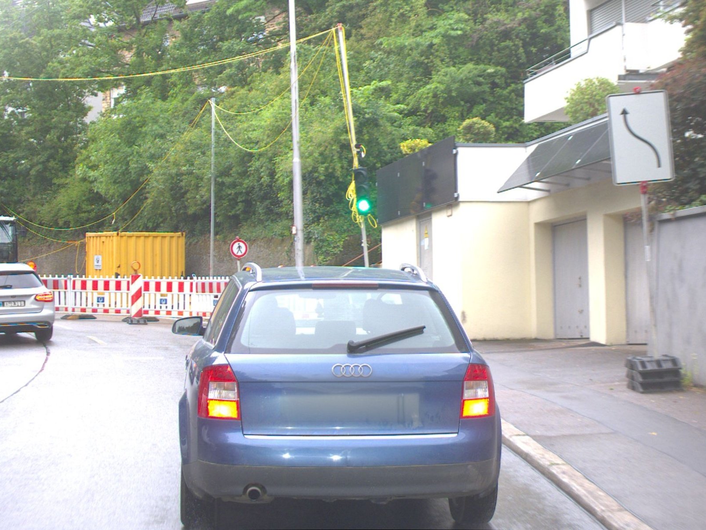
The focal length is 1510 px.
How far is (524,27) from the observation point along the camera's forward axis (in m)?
38.5

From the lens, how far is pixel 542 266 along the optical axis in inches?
1038

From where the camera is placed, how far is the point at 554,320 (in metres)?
26.2

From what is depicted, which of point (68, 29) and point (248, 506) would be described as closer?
point (248, 506)

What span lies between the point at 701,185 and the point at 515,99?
881 inches

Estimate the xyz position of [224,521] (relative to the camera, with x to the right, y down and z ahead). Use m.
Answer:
(-0.64, 1.28, 7.59)

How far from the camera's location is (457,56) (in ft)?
127

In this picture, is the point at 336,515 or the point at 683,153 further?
the point at 683,153

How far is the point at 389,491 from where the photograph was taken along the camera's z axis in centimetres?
715

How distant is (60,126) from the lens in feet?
194

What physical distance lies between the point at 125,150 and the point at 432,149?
21.3 metres

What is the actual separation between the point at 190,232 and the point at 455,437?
3784 centimetres

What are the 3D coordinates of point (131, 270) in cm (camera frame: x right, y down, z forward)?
(-639, 17, 4371)

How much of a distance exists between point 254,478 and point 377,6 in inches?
1623

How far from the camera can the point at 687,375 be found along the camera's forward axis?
48.7 ft

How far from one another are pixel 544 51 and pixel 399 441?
32.9 m

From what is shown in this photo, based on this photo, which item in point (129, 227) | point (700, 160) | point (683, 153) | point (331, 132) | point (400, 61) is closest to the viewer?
point (683, 153)

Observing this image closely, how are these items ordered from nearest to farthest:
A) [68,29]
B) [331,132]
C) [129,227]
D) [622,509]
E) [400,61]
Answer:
[622,509] < [331,132] < [400,61] < [129,227] < [68,29]

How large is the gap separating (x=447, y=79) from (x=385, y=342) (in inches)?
1222

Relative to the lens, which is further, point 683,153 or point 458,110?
point 458,110

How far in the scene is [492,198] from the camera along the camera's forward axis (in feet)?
86.1

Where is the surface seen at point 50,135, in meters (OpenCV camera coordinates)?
(-11.43, -4.86, 57.28)

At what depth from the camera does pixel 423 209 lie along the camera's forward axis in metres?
28.7
